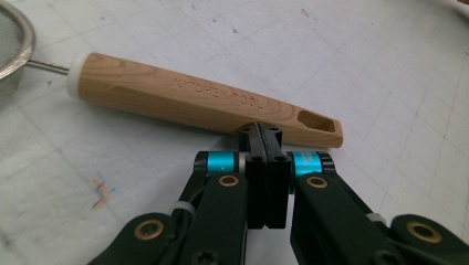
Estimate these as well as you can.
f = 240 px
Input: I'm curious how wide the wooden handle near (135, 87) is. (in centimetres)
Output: 2.0 cm
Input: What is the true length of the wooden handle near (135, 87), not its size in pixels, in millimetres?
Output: 110 mm
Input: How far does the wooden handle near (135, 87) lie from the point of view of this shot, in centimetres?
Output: 9.1 cm
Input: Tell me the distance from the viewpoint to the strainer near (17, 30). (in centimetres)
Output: 10.4 cm
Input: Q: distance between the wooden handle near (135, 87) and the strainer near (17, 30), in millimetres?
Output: 64 mm
